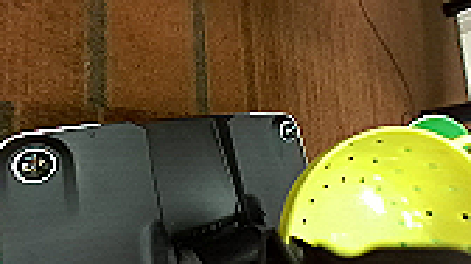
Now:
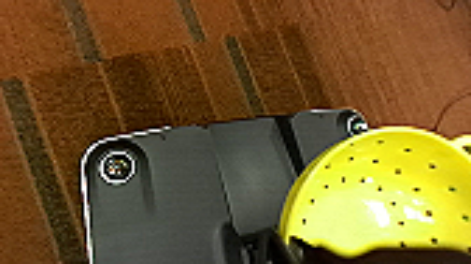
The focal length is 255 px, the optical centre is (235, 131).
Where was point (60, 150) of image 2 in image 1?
hidden
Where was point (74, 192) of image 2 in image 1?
hidden
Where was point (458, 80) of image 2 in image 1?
hidden
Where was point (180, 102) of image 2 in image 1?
hidden
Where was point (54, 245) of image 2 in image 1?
out of view
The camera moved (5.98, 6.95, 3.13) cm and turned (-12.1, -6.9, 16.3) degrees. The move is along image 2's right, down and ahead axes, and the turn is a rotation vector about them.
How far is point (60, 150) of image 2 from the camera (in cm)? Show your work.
Match in image 1: hidden, so can't triangulate
Depth: about 62.7 cm
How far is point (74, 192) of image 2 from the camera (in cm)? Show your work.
Match in image 1: hidden, so can't triangulate
Depth: about 61.9 cm
